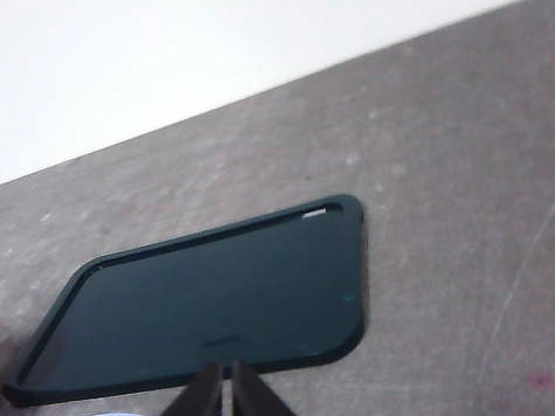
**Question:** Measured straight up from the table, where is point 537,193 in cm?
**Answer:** 0.0 centimeters

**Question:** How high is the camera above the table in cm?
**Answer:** 21.2 centimeters

